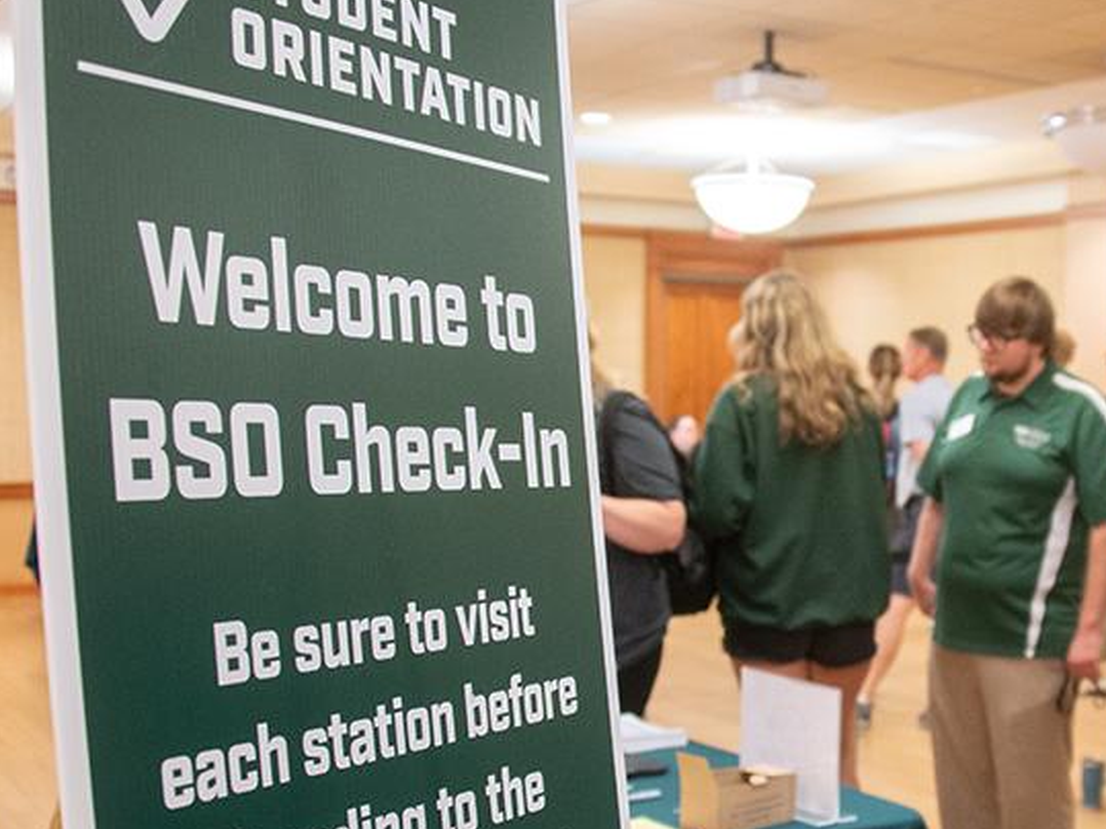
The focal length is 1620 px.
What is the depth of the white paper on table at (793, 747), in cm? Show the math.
Opposite edges: (800, 678), (799, 821)
Physical span ≈ 22.9 cm
Apparent span = √((800 - 799)² + (821 - 678)²) = 143 px
Distance from the camera = focal length × physical span / apparent span = 1620 × 22.9 / 143 = 259.4 cm
